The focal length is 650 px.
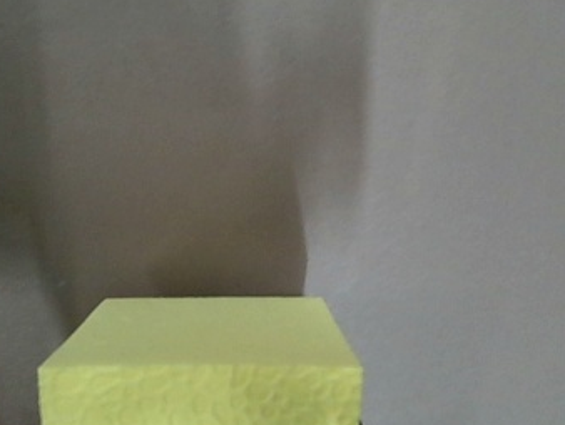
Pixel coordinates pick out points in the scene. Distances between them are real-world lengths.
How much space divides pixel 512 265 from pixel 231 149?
94 mm

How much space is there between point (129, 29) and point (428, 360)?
0.136m

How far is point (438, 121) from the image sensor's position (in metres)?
0.181

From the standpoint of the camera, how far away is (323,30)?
0.167m

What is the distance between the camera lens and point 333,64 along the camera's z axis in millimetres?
170

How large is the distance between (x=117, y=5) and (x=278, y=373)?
96mm

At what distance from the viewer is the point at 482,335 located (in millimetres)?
210

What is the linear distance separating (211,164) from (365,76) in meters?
0.047

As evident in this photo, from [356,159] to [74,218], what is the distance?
0.079m

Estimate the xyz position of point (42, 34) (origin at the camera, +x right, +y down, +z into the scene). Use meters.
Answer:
(-0.059, -0.044, 0.156)

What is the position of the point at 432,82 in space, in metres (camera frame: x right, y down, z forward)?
(0.040, -0.035, 0.176)

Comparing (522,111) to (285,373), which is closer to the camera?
(285,373)

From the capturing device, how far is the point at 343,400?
126 mm

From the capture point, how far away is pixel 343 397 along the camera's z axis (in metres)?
0.126

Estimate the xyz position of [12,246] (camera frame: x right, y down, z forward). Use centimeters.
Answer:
(-7.4, 0.9, 17.4)

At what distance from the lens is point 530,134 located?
0.613ft

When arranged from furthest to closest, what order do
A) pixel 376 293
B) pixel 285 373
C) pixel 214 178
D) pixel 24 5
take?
1. pixel 376 293
2. pixel 214 178
3. pixel 24 5
4. pixel 285 373

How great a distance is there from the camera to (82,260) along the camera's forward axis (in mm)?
179

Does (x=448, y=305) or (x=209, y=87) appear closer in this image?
(x=209, y=87)

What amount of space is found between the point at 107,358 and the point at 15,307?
0.229 ft

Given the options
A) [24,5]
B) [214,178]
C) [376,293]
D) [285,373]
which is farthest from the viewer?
[376,293]

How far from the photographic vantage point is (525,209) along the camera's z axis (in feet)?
0.641

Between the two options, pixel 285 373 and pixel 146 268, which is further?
pixel 146 268
